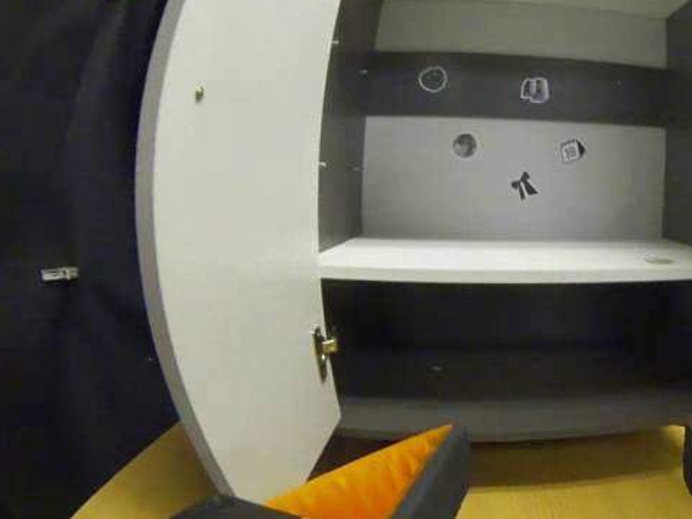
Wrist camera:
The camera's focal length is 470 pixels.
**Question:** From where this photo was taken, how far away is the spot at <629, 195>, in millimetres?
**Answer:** about 634 mm

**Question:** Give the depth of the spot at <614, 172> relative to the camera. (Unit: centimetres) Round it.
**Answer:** about 63 cm

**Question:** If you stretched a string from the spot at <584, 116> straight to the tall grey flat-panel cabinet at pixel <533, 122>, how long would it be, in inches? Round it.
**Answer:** about 3 in

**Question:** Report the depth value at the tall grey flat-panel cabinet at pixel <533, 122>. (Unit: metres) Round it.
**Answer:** about 0.65 m

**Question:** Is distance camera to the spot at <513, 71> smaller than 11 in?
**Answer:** no

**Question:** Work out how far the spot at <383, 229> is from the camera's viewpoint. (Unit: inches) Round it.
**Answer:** about 29 in

